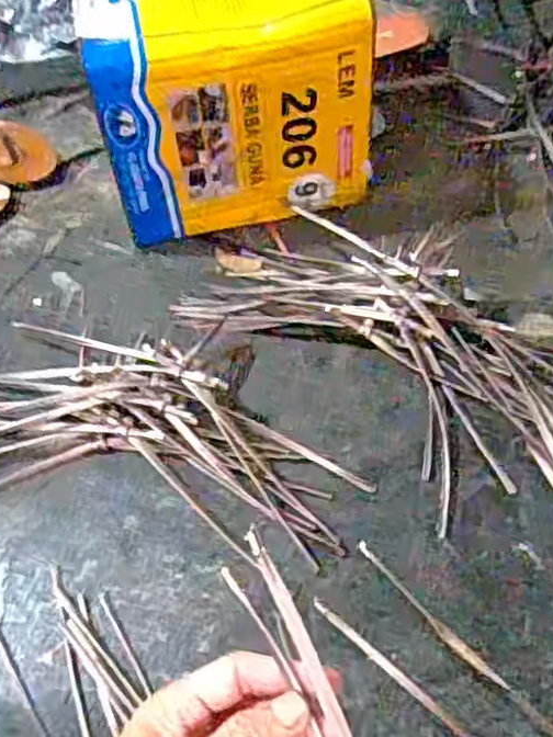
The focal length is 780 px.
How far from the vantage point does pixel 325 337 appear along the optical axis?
732 millimetres

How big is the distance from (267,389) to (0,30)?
26.05 inches

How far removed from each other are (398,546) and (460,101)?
59.4 cm

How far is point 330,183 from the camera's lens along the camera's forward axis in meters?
0.81

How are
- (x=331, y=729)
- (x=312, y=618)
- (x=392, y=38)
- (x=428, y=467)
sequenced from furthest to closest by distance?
1. (x=392, y=38)
2. (x=428, y=467)
3. (x=312, y=618)
4. (x=331, y=729)

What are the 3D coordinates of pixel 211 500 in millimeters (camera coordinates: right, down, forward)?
(-53, 108, 631)

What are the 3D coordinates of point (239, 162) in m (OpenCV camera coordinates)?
(-0.036, -0.203, 0.769)

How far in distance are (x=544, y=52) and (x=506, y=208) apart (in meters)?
0.28

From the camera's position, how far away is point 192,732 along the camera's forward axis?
349mm

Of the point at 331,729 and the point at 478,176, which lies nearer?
the point at 331,729

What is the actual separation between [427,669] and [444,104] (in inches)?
26.42

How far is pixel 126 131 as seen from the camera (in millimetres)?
711

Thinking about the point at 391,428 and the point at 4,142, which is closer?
the point at 391,428

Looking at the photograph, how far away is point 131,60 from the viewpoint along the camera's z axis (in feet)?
2.20

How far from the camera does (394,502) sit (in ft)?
2.04

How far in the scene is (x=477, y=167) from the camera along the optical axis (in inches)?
34.67

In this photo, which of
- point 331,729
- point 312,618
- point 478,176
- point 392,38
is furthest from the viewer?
point 392,38

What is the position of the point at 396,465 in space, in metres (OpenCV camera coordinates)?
(0.098, 0.079, 0.635)

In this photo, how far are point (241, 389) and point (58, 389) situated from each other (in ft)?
0.52

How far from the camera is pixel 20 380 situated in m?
0.69

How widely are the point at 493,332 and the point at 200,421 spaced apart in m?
0.26

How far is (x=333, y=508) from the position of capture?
619 millimetres

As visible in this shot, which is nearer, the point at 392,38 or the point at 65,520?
the point at 65,520
